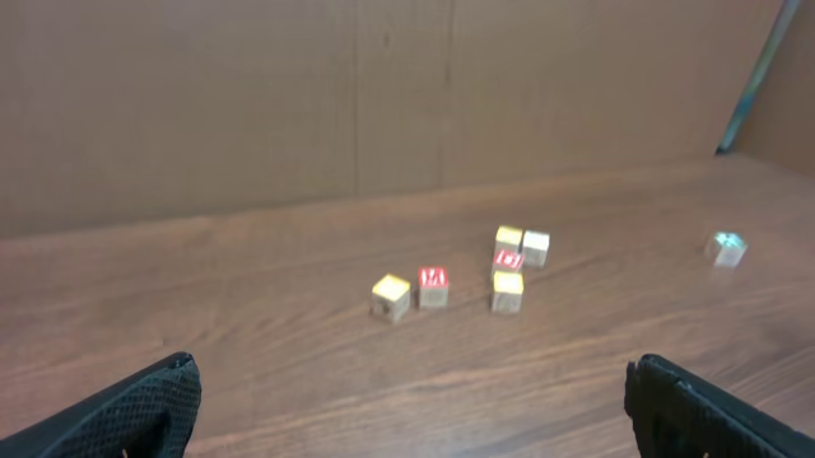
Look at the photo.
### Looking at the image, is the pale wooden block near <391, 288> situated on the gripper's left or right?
Left.

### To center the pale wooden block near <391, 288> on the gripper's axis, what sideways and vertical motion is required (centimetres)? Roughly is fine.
Left: 2 cm; down: 17 cm.

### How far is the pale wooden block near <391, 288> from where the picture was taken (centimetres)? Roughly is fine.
Roughly 43 cm.

